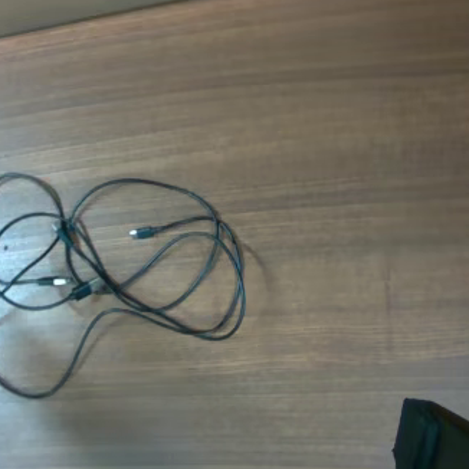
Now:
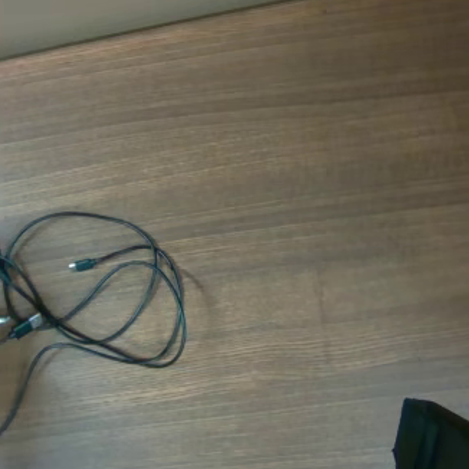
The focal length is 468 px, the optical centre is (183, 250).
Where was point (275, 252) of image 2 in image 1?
[342, 232]
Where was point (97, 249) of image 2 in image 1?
[159, 218]
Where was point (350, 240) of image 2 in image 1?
[424, 225]
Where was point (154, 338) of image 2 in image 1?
[211, 311]
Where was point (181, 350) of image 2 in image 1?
[238, 325]
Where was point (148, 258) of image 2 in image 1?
[210, 230]
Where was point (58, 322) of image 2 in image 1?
[116, 288]
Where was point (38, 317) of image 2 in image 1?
[97, 281]
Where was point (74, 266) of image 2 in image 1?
[135, 234]
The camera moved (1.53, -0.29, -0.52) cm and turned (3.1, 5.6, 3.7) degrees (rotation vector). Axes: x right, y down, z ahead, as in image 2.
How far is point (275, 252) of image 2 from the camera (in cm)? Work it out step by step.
In image 1: (342, 232)
Lens distortion: small
With the camera's turn undone = (342, 232) rotated by (-3.1, -5.6, -3.7) degrees = (292, 249)
Shift in x = 292 - 275 = 17 px
Pixels from centre = 292 - 183 = 109 px
Depth = (focal length * move right - pixels from centre * move ahead) / shift = (468 * 1.53 - 109 * (-0.52)) / 17 = (716.04 - (-56.68)) / 17 = 772.72 / 17 = 45.5 cm
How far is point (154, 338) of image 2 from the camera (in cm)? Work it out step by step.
In image 1: (211, 311)
Lens distortion: small
With the camera's turn undone = (211, 311) rotated by (-3.1, -5.6, -3.7) degrees = (170, 336)
Shift in x = 170 - 154 = 16 px
Pixels from centre = 170 - 183 = -13 px
Depth = (focal length * move right - pixels from centre * move ahead) / shift = (468 * 1.53 - (-13) * (-0.52)) / 16 = (716.04 - 6.76) / 16 = 709.28 / 16 = 44.3 cm
